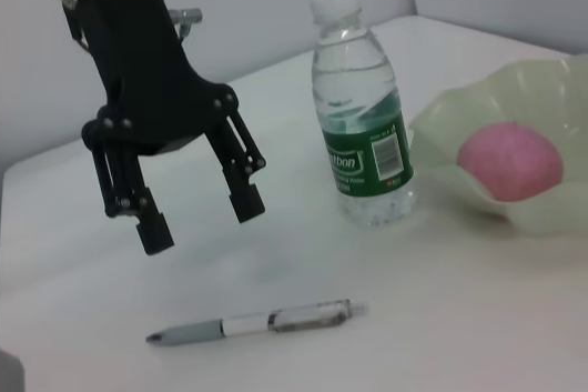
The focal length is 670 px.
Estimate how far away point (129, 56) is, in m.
0.372
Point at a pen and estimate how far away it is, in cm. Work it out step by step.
Position in the image: (260, 323)
Edges: (148, 342), (365, 308)
Size in pixels = √((365 − 148)² + (342 − 308)²) = 220 px
True size ≈ 14.7 cm
Distance from the camera = focal length × true size ÷ size in pixels = 670 × 14.7 ÷ 220 = 44.8 cm
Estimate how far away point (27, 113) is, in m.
0.849
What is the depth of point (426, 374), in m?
0.368
